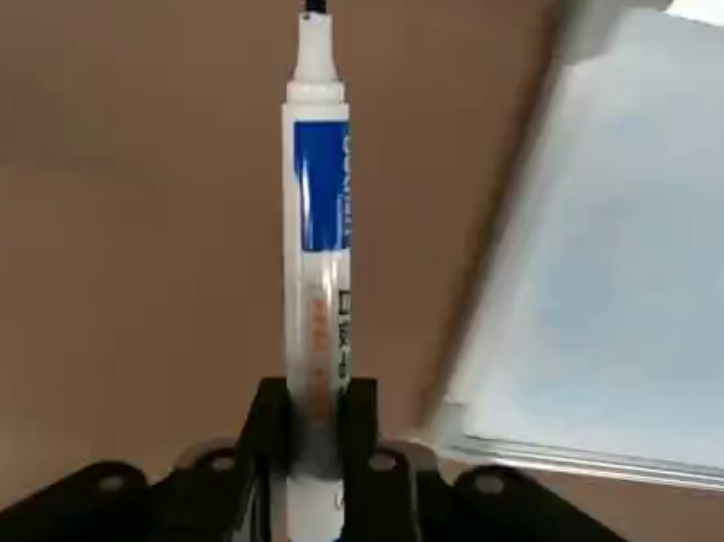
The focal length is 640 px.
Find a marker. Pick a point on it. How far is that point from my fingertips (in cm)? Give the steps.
Where the fingertips would meet: at (321, 411), depth ≈ 15.6 cm
Marker: at (316, 197), depth ≈ 13.4 cm
Ahead = object depth - fingertip depth = 13.4 - 15.6 = -2.2 cm
Right of the fingertips ≈ 0.0 cm
Down from the fingertips ≈ -5.2 cm
Straight-line distance = sqrt(ahead^2 + right^2 + down^2) = sqrt((-2.2)^2 + 0.0^2 + (-5.2)^2) = 5.6 cm
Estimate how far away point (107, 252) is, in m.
0.339
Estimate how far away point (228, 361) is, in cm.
37.3
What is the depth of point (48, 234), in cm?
33.4
